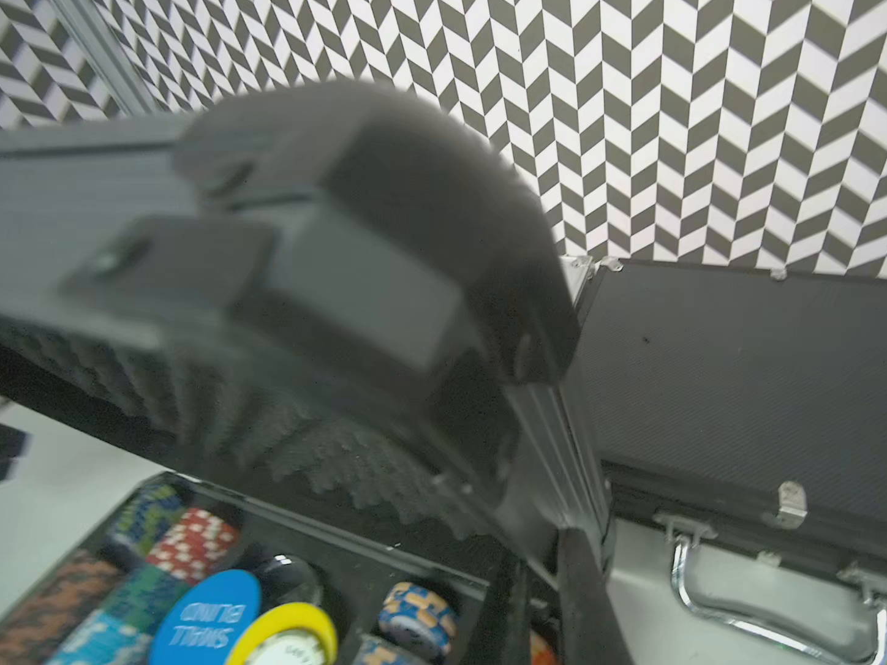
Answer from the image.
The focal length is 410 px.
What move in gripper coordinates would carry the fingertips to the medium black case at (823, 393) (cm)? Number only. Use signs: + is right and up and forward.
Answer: +20.7, -7.3, +15.2
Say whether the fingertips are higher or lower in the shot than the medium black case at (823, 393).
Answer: lower
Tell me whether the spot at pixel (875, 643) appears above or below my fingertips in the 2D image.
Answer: below
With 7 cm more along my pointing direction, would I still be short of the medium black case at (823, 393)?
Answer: yes
